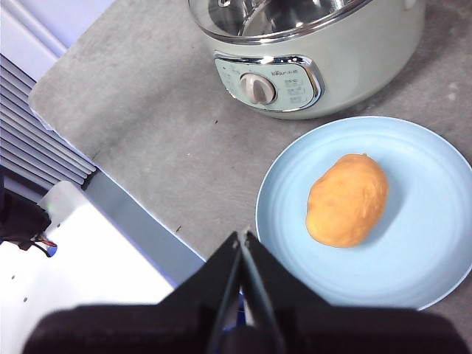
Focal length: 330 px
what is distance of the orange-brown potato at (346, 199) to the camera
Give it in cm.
Around 28.2 centimeters.

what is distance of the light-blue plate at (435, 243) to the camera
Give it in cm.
Around 29.2 centimeters.

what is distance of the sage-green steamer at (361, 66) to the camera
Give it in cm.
Around 32.2 centimeters.

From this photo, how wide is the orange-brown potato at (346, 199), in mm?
It's about 62 millimeters across.

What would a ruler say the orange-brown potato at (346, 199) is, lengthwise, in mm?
Best guess, 89 millimeters.

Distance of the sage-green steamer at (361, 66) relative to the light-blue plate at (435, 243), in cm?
It comes to 17.6 centimeters.

